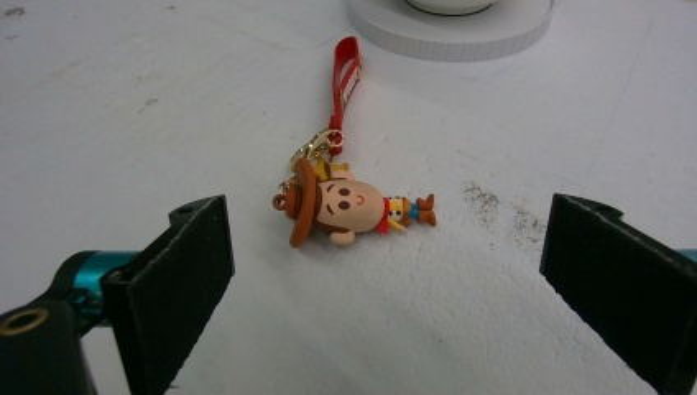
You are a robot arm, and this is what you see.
How far from the camera would you say pixel (531, 20) is? Answer: 26.8 cm
What distance is there between pixel (364, 119) and pixel (247, 211)? Answer: 9.3 cm
In this image, which is closer: pixel (145, 68) or pixel (309, 188)? Answer: Pixel (309, 188)
Let me check the distance from pixel (27, 349) to pixel (276, 287). Answer: 11.0 cm
Give me the depth of pixel (27, 349). Answer: 4.9 cm
